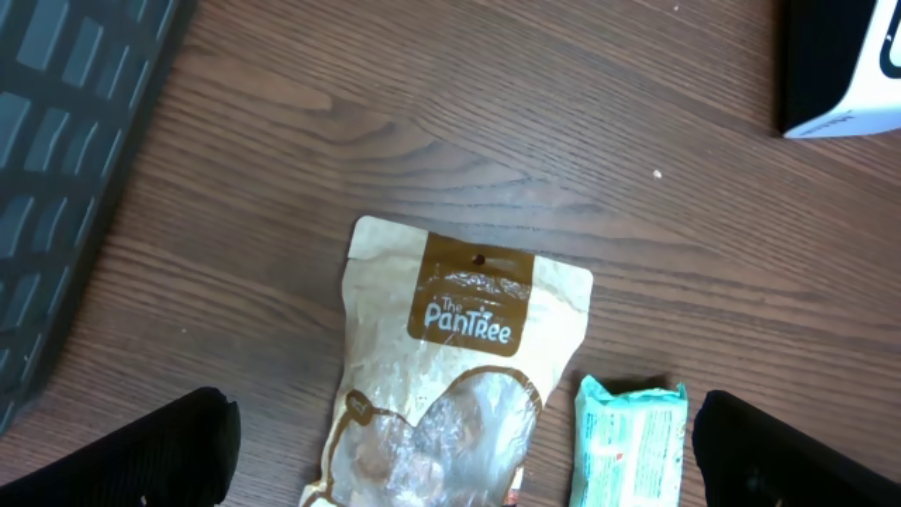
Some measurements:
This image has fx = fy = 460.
### Which lateral direction decreases the gripper's distance from the flat teal wrapped packet?
right

### The flat teal wrapped packet stays where it is. Does the beige-and-brown snack pouch need to be moved left or right to reach it?
right

### Should the gripper move down or up in the image to stay away from the flat teal wrapped packet?
up

